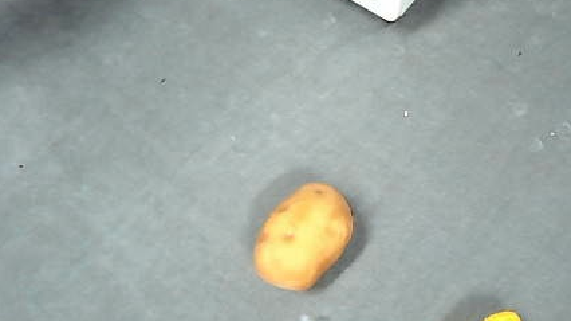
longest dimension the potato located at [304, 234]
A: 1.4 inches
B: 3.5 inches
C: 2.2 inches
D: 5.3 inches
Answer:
B: 3.5 inches
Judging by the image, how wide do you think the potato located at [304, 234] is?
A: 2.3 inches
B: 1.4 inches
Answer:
A: 2.3 inches
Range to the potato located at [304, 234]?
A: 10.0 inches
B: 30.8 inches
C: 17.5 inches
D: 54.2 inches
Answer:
C: 17.5 inches
